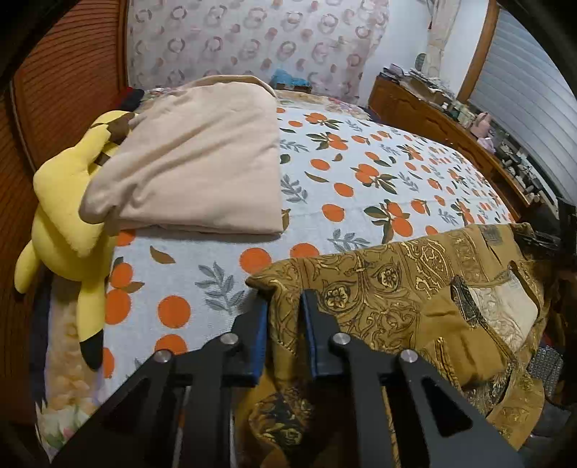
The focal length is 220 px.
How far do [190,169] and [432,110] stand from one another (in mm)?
1834

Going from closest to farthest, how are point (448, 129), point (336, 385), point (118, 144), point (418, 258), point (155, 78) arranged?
point (336, 385), point (418, 258), point (118, 144), point (448, 129), point (155, 78)

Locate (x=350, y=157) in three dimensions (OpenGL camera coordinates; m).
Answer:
(0.077, 0.098, -0.247)

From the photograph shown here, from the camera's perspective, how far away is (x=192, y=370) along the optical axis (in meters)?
0.06

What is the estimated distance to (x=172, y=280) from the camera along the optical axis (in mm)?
122

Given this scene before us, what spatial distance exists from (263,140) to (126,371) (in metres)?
0.21

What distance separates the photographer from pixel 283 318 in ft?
0.34

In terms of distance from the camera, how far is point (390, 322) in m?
0.12

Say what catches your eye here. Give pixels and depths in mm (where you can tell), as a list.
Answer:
- mustard-brown garment (397, 288): 136 mm
- white bedspread (361, 187): 213 mm
- folded beige blanket (195, 169): 153 mm
- yellow plush toy (69, 216)

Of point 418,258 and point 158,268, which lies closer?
point 158,268

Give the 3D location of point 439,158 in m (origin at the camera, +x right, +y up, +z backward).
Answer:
(0.304, 0.161, -0.343)

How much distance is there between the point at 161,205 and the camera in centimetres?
13.3

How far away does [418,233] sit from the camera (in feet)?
0.63

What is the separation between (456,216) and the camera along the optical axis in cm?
23.1

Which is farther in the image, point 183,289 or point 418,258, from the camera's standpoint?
point 418,258

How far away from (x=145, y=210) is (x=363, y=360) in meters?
0.15

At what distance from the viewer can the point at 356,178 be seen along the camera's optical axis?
0.22 meters
